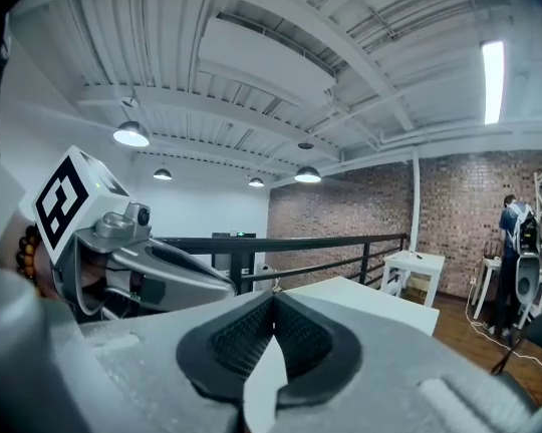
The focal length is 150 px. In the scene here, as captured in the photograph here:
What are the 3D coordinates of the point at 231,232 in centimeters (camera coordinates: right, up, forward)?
(-158.1, -62.1, 592.1)

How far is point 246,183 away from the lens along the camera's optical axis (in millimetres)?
6028

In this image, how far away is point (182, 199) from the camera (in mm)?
4934

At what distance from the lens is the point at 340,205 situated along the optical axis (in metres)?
3.594

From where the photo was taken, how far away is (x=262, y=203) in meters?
6.492

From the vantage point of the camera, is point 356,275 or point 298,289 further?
point 356,275

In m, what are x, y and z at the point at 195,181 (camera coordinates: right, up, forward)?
(-2.732, 1.244, 5.083)

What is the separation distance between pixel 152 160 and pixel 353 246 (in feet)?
21.624

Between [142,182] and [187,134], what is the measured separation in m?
2.607

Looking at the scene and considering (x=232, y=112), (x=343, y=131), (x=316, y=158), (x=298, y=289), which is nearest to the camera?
(x=298, y=289)

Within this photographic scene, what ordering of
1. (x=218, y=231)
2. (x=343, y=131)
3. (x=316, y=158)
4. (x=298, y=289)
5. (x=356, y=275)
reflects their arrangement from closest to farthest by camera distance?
(x=298, y=289), (x=356, y=275), (x=343, y=131), (x=316, y=158), (x=218, y=231)

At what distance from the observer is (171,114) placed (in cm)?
239.9

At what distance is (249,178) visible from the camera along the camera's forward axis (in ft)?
19.922

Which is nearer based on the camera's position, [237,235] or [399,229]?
[399,229]

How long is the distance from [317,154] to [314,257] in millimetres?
2980

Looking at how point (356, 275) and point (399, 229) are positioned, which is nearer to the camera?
point (356, 275)

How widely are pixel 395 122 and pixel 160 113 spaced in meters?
4.541

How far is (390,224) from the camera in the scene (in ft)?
8.149

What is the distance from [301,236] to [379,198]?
264.3cm

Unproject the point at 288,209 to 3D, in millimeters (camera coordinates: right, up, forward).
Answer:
(650, 241, 5547)

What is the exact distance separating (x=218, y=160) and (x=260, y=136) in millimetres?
2427

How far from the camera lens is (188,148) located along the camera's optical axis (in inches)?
137.38

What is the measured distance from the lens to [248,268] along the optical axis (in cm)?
654.2
